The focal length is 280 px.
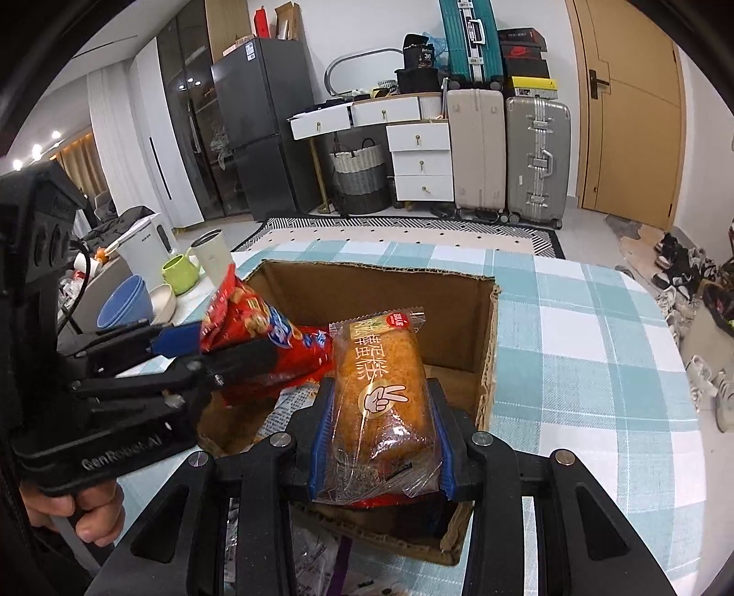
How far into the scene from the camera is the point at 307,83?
1.93 meters

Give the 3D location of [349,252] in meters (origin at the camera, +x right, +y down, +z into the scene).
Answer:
(-0.067, -0.145, 0.601)

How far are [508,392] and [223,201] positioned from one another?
143.63 inches

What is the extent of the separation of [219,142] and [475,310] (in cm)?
335.1

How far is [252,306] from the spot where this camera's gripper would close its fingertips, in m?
0.09

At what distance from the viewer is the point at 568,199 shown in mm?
2084

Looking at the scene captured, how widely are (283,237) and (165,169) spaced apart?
7.674ft

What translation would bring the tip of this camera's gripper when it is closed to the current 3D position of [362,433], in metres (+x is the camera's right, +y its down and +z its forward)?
(-0.008, 0.005, -0.032)

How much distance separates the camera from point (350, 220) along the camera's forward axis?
2.19m

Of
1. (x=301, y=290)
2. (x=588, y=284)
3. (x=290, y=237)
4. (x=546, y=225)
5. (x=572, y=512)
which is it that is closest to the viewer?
(x=572, y=512)

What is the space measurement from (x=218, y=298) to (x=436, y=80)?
2.12 m

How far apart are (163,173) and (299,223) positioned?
7.712ft

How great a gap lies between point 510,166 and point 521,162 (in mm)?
84

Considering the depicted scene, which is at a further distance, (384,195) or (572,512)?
(384,195)

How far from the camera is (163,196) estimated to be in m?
2.68

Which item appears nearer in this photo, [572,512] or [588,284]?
[572,512]

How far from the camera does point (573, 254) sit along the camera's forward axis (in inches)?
57.89

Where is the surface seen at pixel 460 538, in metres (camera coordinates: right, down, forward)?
(0.030, 0.081, 0.078)

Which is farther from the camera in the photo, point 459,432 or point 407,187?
point 407,187

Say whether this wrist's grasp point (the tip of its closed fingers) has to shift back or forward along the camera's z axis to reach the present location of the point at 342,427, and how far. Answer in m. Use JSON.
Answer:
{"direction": "back", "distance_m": 0.028}

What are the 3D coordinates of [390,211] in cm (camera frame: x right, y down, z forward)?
(8.4, -89.2, 222.9)

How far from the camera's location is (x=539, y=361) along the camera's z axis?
272 millimetres

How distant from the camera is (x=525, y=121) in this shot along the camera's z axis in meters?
1.29

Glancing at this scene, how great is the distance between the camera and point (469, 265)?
16.66 inches

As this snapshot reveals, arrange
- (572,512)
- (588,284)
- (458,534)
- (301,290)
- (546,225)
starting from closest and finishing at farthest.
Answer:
1. (572,512)
2. (458,534)
3. (301,290)
4. (588,284)
5. (546,225)

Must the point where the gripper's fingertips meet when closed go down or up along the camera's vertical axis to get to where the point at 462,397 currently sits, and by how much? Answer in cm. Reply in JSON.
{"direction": "down", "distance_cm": 3.6}

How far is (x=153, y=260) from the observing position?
747 millimetres
